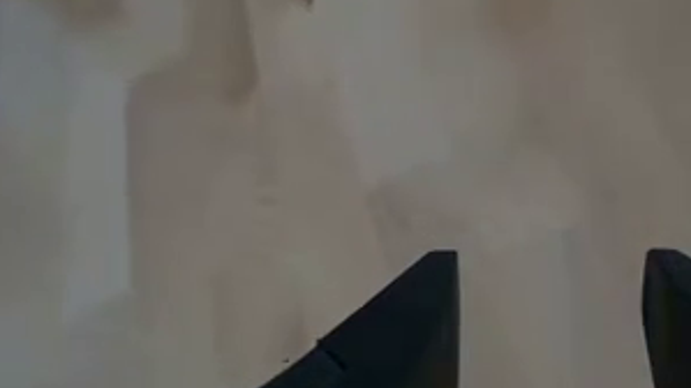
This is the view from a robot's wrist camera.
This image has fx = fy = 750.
depth at the spot at pixel (433, 199) (centimeters): 33
estimated depth of the spot at pixel (28, 241) (centimeters): 45
closer one (the spot at pixel (400, 329), the spot at pixel (135, 331)): spot at pixel (400, 329)
closest to lens, the spot at pixel (599, 86) or the spot at pixel (373, 310): spot at pixel (373, 310)
estimated depth of the spot at pixel (211, 239) (centimeters): 38
